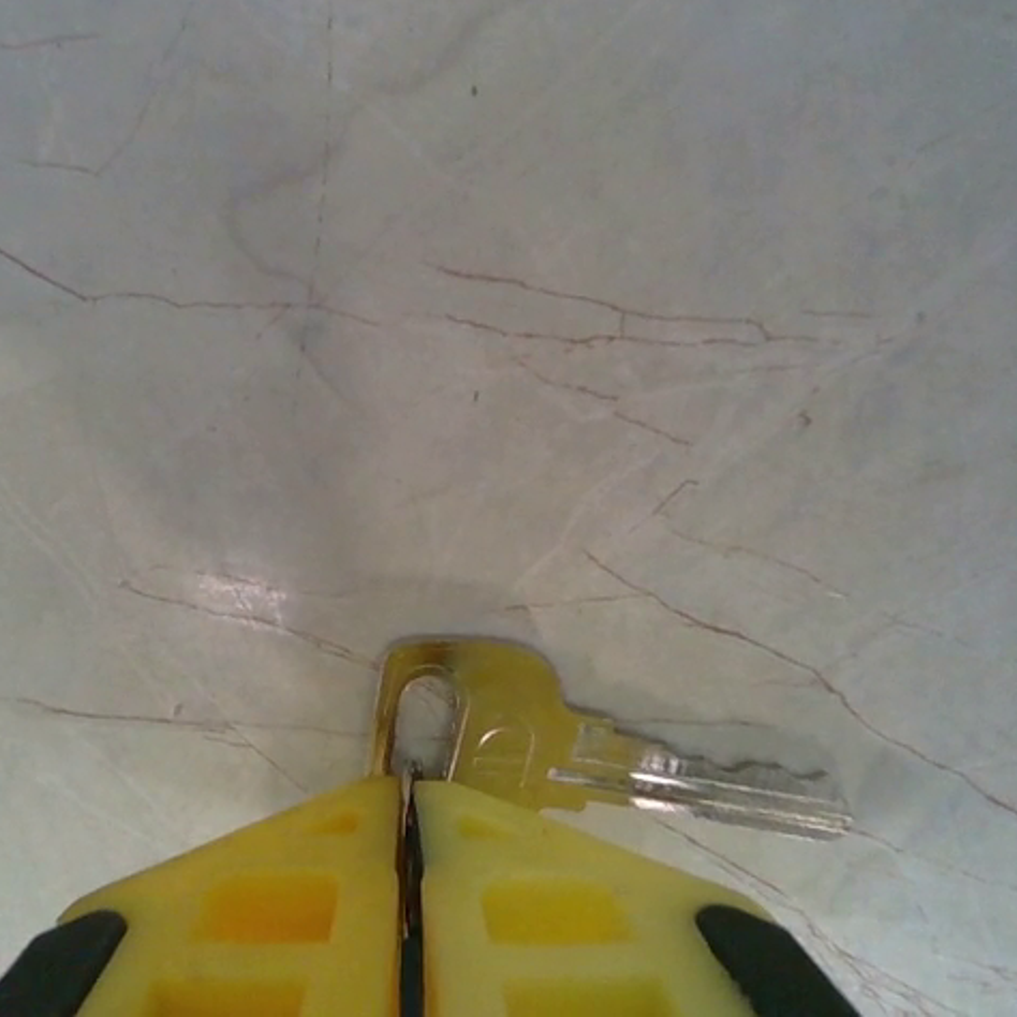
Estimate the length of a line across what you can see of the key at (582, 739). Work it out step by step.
True span ≈ 5.2 cm
Endpoints: (379, 692), (841, 799)
Apparent span = sqrt((841 - 379)^2 + (799 - 692)^2) = 474 px
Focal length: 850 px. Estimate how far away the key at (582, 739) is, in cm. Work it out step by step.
Distance = focal length * true span / apparent span = 850 * 5.2 / 474 = 9.3 cm
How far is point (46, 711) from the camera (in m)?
0.101
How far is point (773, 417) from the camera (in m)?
0.080
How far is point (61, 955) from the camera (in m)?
0.059
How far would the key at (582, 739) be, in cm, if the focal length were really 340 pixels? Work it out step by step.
Distance = focal length * true span / apparent span = 340 * 5.2 / 474 = 3.7 cm
